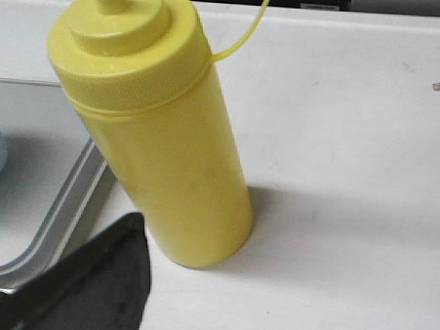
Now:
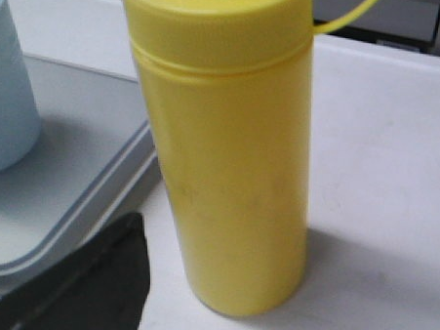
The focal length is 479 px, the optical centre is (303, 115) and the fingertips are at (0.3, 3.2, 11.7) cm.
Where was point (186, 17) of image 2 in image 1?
[106, 80]
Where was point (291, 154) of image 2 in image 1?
[214, 150]
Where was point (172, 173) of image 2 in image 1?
[123, 179]
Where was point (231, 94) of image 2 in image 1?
[156, 121]
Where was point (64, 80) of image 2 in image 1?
[18, 96]
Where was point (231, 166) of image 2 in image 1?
[167, 169]
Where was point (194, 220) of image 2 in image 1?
[148, 208]
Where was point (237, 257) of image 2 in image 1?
[190, 227]
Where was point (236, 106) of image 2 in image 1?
[161, 130]
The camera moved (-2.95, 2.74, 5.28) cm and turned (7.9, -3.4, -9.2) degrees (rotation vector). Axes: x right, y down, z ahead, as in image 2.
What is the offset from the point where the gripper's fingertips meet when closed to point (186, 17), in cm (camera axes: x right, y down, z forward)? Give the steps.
Same point in image 1: (106, 80)
Lens distortion: small
Without the rotation = (106, 80) rotated by (-7.9, 3.4, 9.2) degrees = (142, 118)
Disparity in y = 118 - 17 = 101 px
Pixels from centre = 118 - 115 = 3 px
Depth = (focal length * move down - pixels from centre * move ahead) / disparity = (479 * 2.74 - 3 * 5.28) / 101 = (1312.46 - 15.84) / 101 = 1296.62 / 101 = 12.8 cm
Right of the camera = (x - centre x) * depth / focal length = (186 - 303) * 12.8 / 479 = -3.1 cm
Down from the camera = (y - centre y) * depth / focal length = (17 - 115) * 12.8 / 479 = -2.6 cm
From the fingertips = (right, down, depth) - fingertips = (-3.1, -2.6, 12.8) - (0.3, 3.2, 11.7) = (-3.4, -5.8, 1.1) cm
Between the fingers? no
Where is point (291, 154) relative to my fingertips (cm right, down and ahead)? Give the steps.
Same point in image 1: (214, 150)
Lens distortion: small
Without the rotation = (214, 150) rotated by (-7.9, 3.4, 9.2) degrees = (232, 204)
Disparity in x = 232 - 291 = -59 px
Pixels from centre = 232 - 303 = -71 px
Depth = (focal length * move right - pixels from centre * move ahead) / disparity = (479 * (-2.95) - (-71) * 5.28) / (-59) = (-1413.05 - (-374.88)) / (-59) = -1038.17 / (-59) = 17.6 cm
Right of the camera = (x - centre x) * depth / focal length = (291 - 303) * 17.6 / 479 = -0.4 cm
Down from the camera = (y - centre y) * depth / focal length = (154 - 115) * 17.6 / 479 = 1.4 cm
From the fingertips = (right, down, depth) - fingertips = (-0.4, 1.4, 17.6) - (0.3, 3.2, 11.7) = (-0.7, -1.8, 5.9) cm
Between the fingers? no
